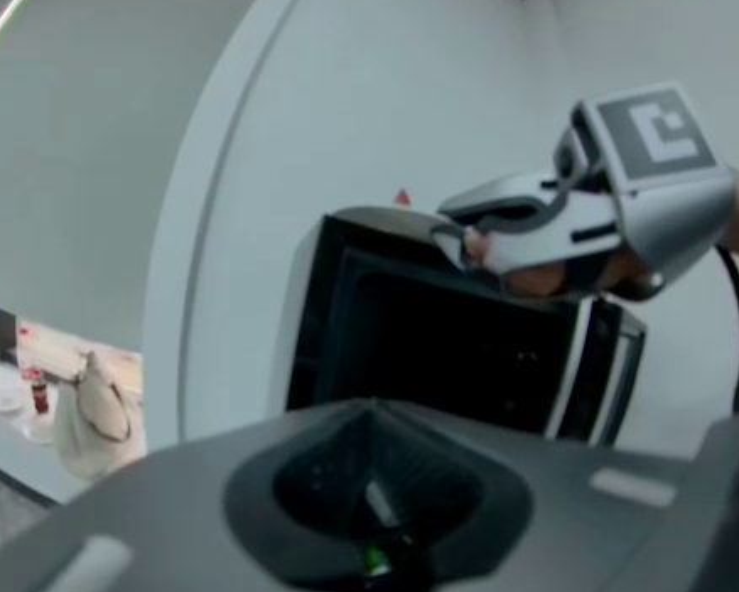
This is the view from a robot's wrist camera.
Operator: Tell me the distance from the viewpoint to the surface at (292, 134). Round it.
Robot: 50 cm
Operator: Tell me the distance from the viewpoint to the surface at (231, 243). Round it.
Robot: 49 cm
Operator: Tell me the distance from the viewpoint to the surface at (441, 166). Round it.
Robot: 61 cm
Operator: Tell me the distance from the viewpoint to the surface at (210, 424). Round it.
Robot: 51 cm
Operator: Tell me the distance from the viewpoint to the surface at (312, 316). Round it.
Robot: 18 cm
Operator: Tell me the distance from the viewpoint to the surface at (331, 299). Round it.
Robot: 19 cm
